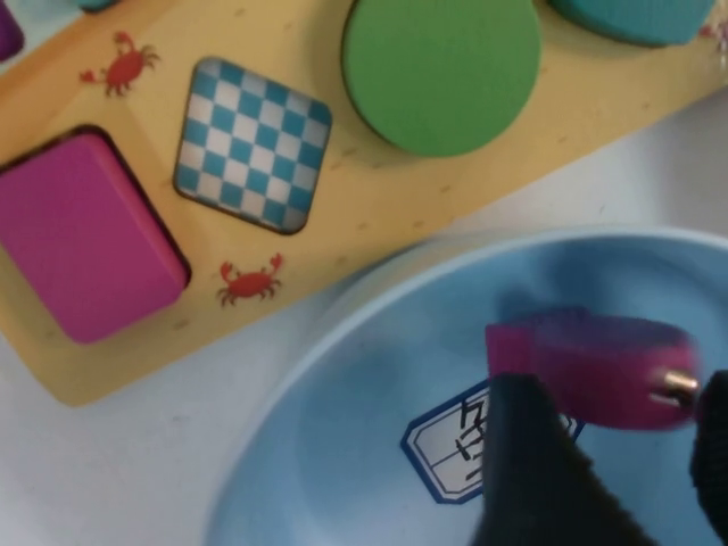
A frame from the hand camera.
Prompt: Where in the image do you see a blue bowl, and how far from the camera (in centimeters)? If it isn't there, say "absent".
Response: (342, 432), 15.4 cm

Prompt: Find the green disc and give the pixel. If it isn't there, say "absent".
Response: (443, 68)

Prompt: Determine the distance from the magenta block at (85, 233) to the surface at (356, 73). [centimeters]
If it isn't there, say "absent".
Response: 5.6 cm

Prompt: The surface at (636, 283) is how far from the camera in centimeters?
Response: 13.9 cm

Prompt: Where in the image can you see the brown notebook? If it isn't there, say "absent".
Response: absent

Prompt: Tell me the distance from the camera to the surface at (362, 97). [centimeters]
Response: 12.4 cm

